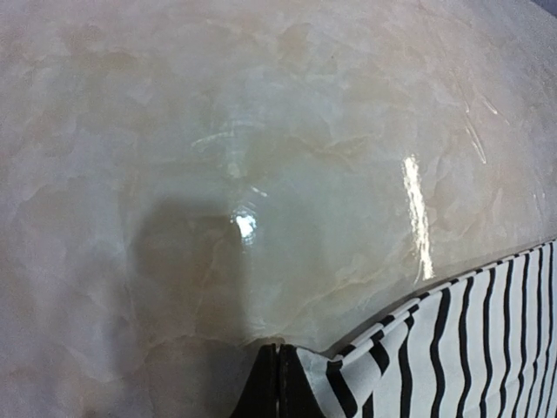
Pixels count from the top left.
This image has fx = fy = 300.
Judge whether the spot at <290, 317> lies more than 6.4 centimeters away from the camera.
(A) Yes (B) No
A
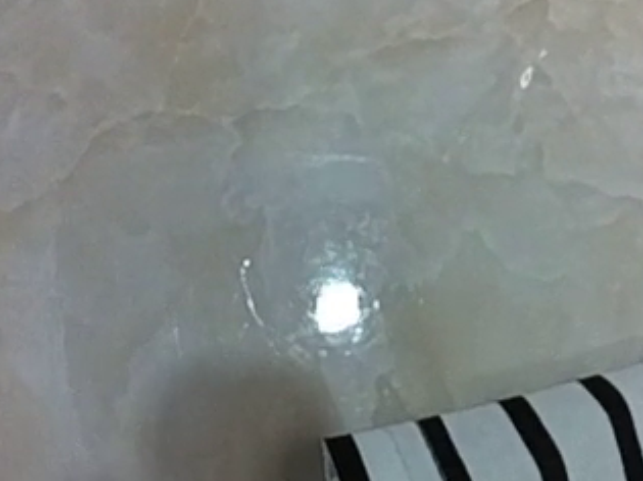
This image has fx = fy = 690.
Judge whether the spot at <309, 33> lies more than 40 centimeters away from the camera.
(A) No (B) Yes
A
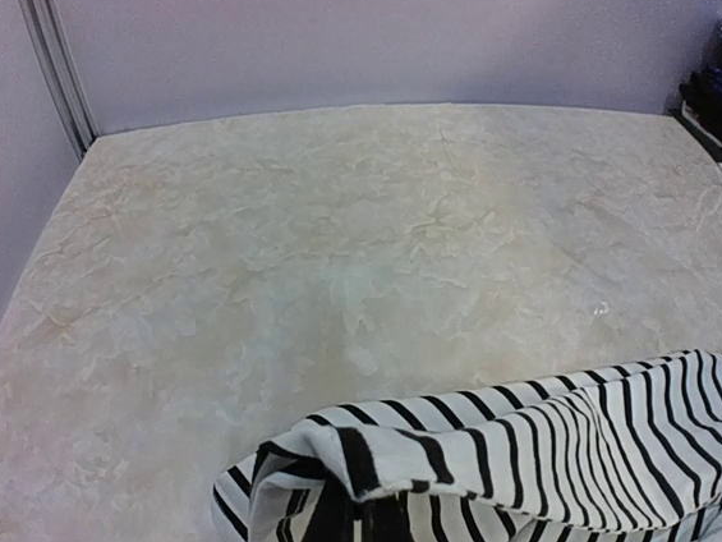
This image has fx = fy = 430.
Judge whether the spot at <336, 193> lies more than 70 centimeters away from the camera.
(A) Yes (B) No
B
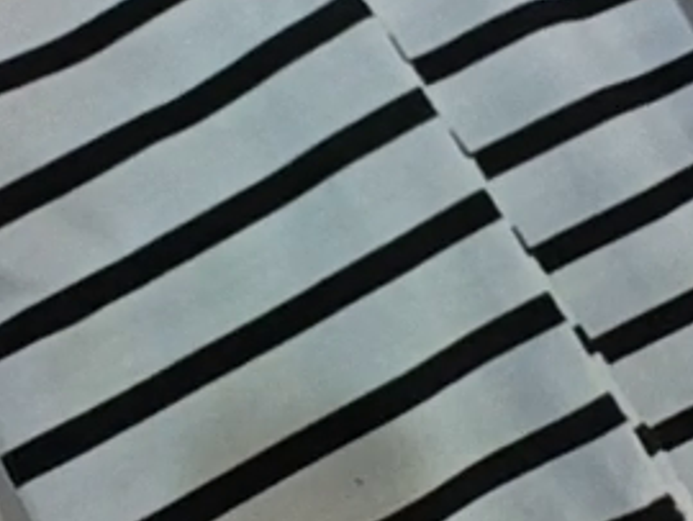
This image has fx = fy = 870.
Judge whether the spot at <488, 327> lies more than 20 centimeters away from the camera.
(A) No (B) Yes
A
